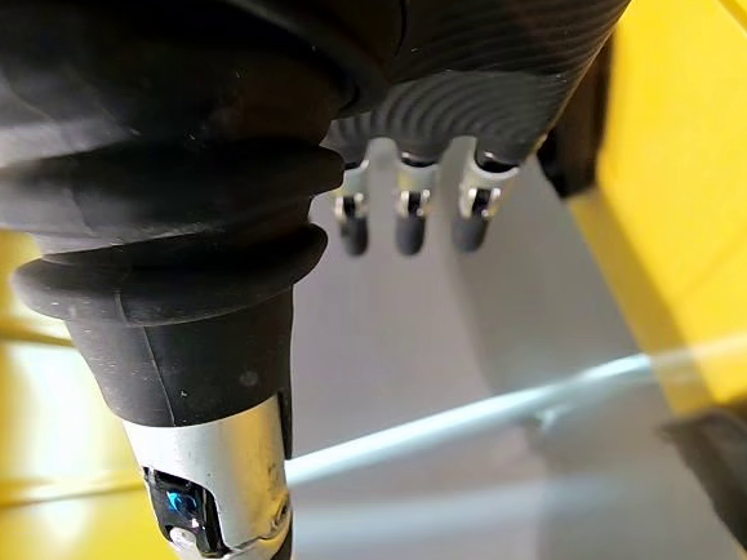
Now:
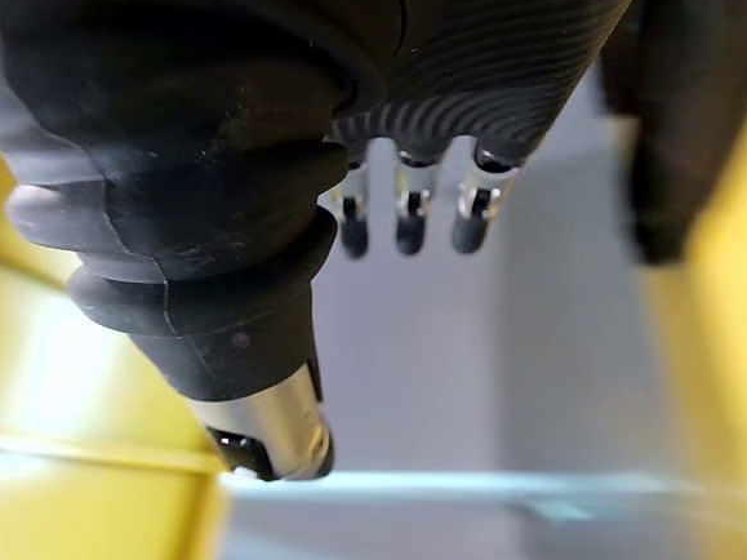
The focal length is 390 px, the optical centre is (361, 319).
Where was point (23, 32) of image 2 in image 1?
on the gripper
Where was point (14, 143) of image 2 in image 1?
on the gripper
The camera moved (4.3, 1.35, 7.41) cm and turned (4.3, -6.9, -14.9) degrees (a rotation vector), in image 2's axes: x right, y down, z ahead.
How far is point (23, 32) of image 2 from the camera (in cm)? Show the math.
In image 1: it moves with the camera, so can't triangulate
Estimated depth ≈ 3.9 cm
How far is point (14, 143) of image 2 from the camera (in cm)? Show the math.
In image 1: it moves with the camera, so can't triangulate
Estimated depth ≈ 5.1 cm
